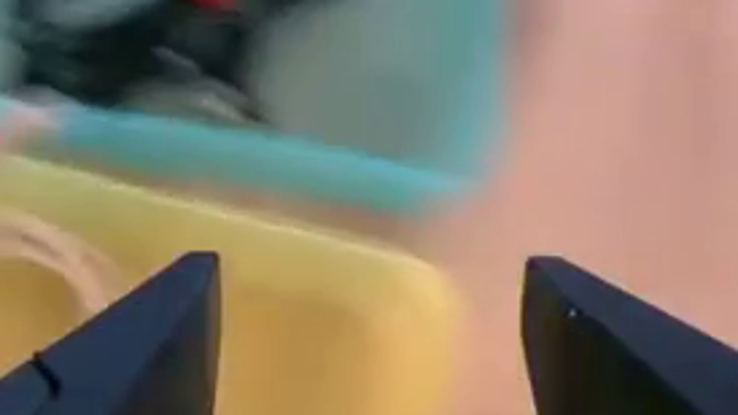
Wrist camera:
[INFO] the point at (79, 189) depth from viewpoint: 0.308 m
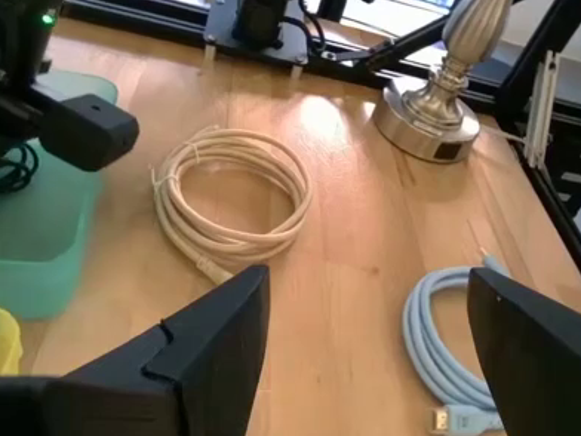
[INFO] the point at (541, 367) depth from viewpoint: 0.074 m
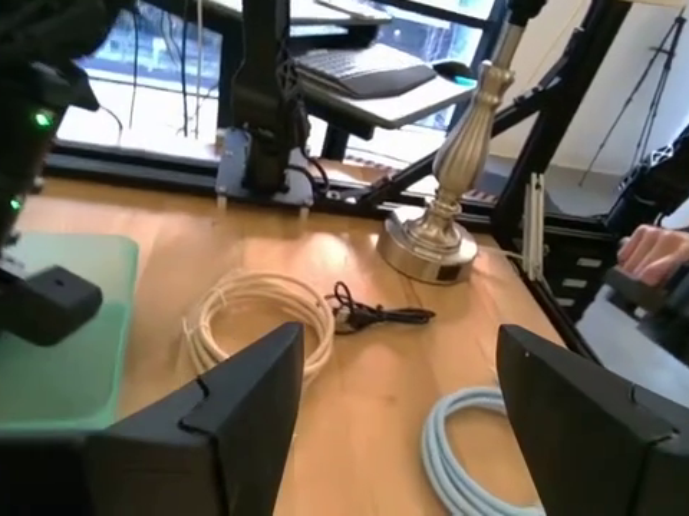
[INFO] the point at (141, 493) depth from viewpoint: 0.043 m
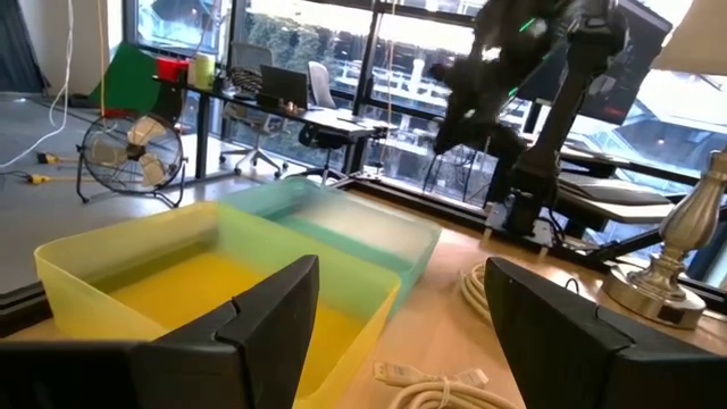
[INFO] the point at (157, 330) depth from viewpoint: 0.237 m
